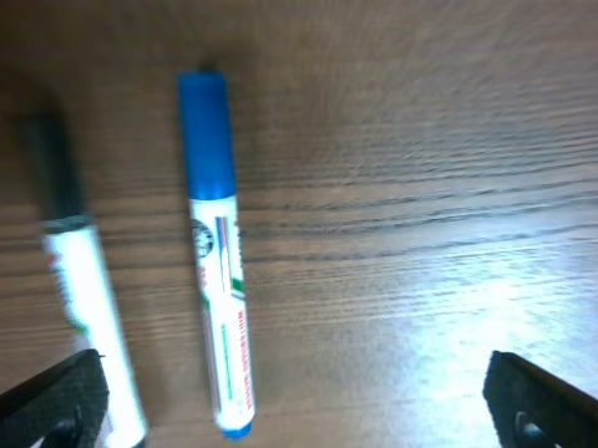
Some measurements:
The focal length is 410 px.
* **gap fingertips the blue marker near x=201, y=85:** 3.4 inches
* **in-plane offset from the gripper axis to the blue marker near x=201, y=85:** left by 1.2 inches / up by 2.3 inches
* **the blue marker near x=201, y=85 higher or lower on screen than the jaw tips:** higher
